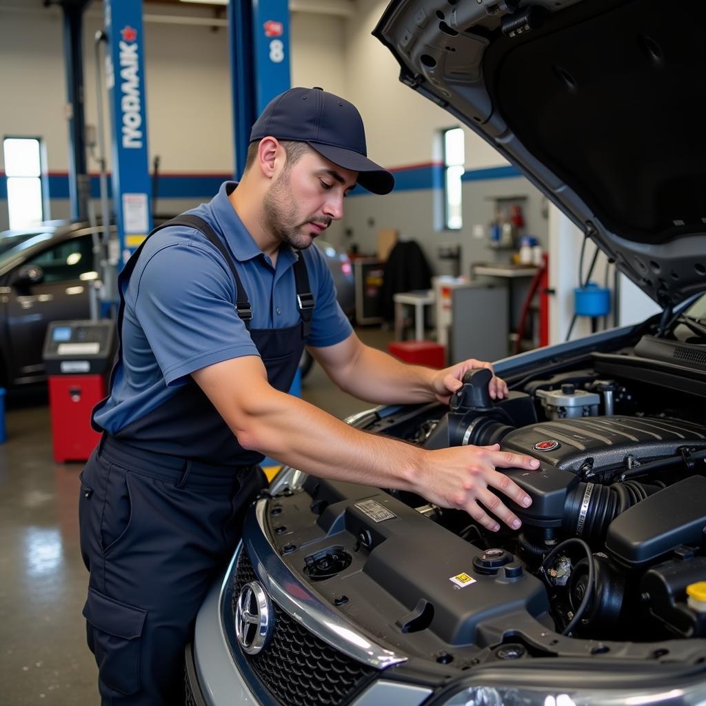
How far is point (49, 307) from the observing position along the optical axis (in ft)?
18.0

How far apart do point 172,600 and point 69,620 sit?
137 centimetres

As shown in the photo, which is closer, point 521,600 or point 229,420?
point 521,600

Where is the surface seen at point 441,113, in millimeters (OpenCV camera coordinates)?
(1047, -2833, 9477)

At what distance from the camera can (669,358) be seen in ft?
5.95

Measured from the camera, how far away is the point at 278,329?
1660mm

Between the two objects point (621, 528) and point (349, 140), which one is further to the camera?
point (349, 140)

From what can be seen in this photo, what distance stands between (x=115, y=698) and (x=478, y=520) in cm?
85

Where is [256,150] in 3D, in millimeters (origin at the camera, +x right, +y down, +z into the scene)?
(-189, -399, 1579)

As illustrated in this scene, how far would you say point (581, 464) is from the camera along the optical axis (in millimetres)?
1384

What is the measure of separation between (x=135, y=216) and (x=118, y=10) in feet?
3.69

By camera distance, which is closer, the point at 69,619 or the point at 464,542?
the point at 464,542

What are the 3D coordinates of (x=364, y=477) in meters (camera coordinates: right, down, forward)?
(0.02, 0.21, 1.38)

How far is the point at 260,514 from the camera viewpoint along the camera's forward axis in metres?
1.60

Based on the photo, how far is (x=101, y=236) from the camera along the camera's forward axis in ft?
19.2

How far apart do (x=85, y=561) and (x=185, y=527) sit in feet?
1.00

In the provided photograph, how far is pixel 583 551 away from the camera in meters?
1.27

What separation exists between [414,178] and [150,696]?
365 inches

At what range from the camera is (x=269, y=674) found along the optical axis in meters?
1.26

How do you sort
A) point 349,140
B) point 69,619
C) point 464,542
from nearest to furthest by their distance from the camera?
point 464,542
point 349,140
point 69,619

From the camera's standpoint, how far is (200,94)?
11.9m

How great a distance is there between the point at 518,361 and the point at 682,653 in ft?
3.90

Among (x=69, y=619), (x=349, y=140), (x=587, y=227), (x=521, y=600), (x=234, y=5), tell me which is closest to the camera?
(x=521, y=600)
